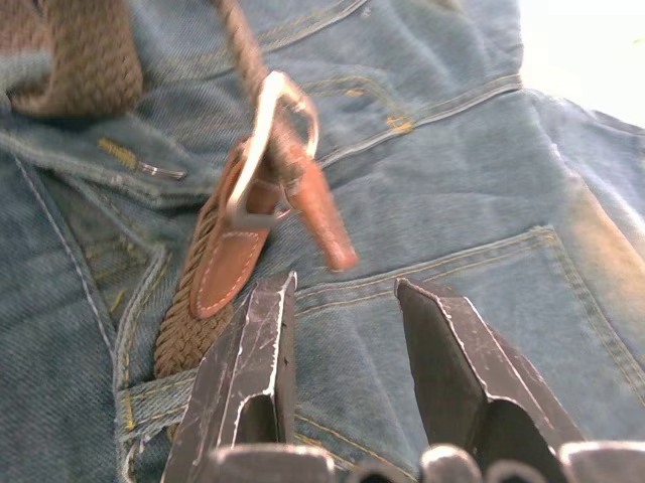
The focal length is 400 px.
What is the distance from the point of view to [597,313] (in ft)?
0.725

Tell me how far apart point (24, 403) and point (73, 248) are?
47 millimetres

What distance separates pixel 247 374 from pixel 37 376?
0.293 feet

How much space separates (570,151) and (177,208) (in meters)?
0.283

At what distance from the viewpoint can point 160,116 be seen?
16.5cm

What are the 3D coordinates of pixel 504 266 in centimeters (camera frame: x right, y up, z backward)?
(9.8, -1.4, -21.2)

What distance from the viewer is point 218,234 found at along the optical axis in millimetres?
123

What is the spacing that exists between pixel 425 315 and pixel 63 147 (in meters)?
0.130

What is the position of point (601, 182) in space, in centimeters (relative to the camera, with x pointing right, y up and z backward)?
(20.9, 4.3, -29.2)

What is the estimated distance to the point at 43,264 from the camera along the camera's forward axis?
4.81 inches

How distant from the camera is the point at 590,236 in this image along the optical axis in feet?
0.783

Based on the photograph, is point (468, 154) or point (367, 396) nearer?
point (367, 396)

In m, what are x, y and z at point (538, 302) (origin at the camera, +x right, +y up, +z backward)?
(0.117, -0.034, -0.212)

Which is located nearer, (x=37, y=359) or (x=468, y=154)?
(x=37, y=359)

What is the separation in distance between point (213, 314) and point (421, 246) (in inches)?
4.30

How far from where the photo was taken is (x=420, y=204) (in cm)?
20.3

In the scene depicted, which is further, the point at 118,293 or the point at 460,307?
the point at 118,293

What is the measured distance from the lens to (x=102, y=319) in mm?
123

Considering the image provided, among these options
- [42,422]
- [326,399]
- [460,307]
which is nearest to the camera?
[460,307]

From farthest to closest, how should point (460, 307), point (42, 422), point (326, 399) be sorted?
point (326, 399)
point (42, 422)
point (460, 307)

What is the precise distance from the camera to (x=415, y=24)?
0.248 metres

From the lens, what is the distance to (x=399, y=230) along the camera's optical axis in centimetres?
19.3
